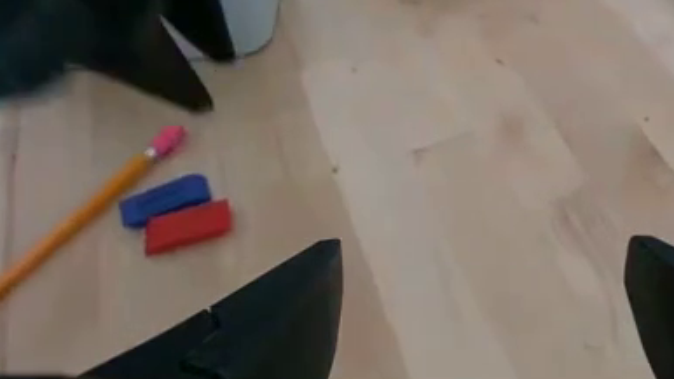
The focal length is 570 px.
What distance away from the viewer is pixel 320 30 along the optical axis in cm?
42.5

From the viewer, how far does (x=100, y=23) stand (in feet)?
0.651

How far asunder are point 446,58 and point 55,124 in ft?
0.881

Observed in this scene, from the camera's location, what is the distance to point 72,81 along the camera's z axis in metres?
0.433

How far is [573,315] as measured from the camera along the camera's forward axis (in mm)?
273

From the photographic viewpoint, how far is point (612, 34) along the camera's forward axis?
375 millimetres

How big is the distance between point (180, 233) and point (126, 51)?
0.131 m

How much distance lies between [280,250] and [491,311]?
0.120m

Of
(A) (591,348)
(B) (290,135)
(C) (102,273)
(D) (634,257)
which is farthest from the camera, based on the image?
(B) (290,135)

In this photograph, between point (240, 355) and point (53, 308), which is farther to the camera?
point (53, 308)

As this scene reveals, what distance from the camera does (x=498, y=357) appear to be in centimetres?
26.9

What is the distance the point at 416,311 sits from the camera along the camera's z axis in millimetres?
290

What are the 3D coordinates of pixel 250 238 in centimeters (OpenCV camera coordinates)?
(-4.7, 2.7, 33.2)

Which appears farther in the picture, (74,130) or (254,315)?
(74,130)

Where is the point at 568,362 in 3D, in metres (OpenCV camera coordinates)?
(0.111, 0.084, 0.261)

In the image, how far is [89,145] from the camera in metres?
0.394

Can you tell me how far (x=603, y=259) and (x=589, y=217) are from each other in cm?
2.6

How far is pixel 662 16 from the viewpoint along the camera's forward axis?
1.235 ft

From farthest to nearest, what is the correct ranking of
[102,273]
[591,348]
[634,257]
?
[102,273] → [591,348] → [634,257]

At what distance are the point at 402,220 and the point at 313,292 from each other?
9.33 inches

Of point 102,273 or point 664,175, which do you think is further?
point 102,273

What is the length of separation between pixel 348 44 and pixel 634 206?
22.7 cm

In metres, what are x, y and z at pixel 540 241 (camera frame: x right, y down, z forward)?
(0.112, 0.029, 0.298)
